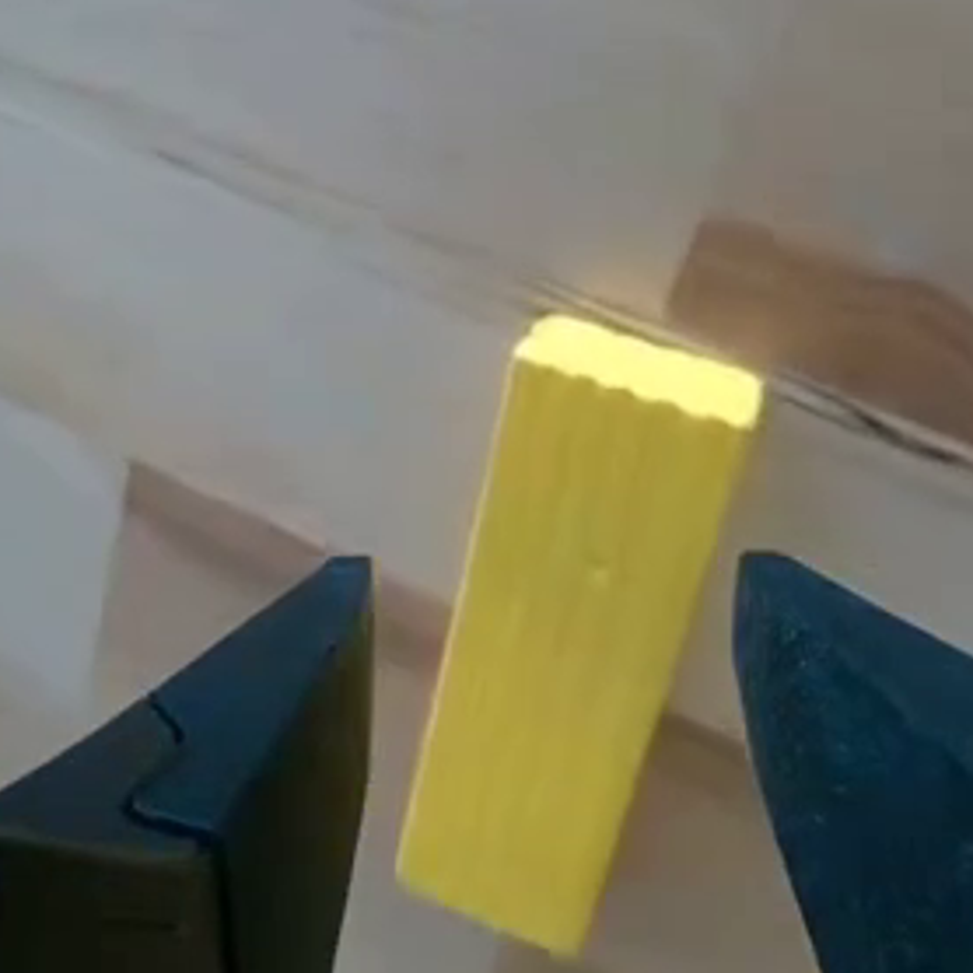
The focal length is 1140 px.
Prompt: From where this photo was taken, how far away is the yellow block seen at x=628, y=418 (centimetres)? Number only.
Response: 11

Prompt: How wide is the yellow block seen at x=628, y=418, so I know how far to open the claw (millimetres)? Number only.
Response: 23

